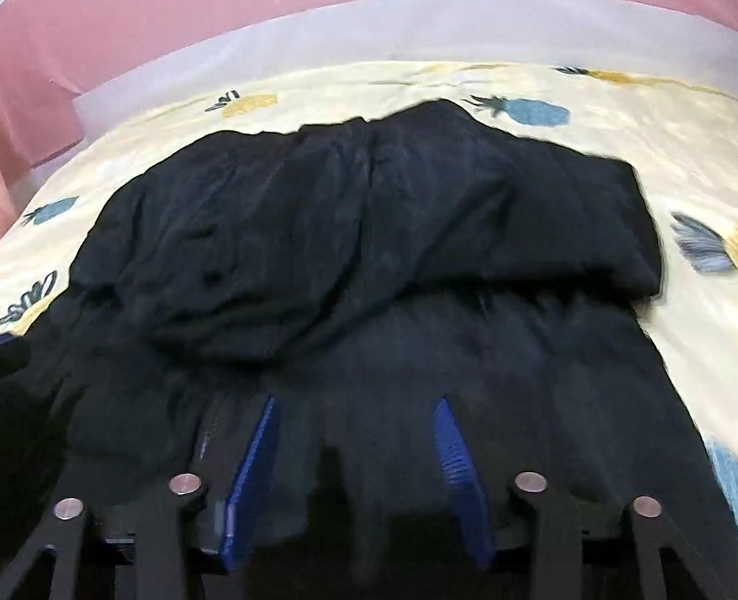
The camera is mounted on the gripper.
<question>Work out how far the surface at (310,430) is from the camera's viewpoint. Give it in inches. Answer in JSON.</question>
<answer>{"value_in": 6.8}</answer>
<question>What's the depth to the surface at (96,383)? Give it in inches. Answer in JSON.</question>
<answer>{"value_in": 7.9}</answer>
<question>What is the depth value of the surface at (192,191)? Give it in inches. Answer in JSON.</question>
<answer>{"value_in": 11.4}</answer>
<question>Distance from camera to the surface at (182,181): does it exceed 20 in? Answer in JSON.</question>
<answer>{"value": false}</answer>
